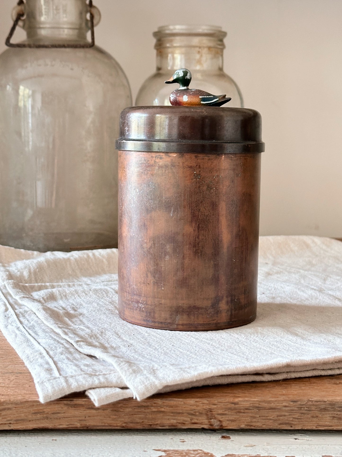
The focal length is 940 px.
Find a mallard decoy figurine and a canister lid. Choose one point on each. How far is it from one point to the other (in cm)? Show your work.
Mallard decoy figurine: at (192, 93), depth ≈ 68.9 cm
Canister lid: at (191, 129), depth ≈ 67.4 cm
Gap across the image ≈ 2.8 cm
Depth gap = 68.9 − 67.4 = 1.5 cm
Distance = √(gap across the image² + depth gap²) = √(2.8² + 1.5²) = 3.2 cm
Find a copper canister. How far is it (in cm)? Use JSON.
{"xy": [189, 216], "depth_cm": 68.5}
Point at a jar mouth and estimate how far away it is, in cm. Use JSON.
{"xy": [190, 31], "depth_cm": 99.6}
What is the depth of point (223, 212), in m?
0.690
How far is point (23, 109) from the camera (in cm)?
98.1
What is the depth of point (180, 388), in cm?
59.1
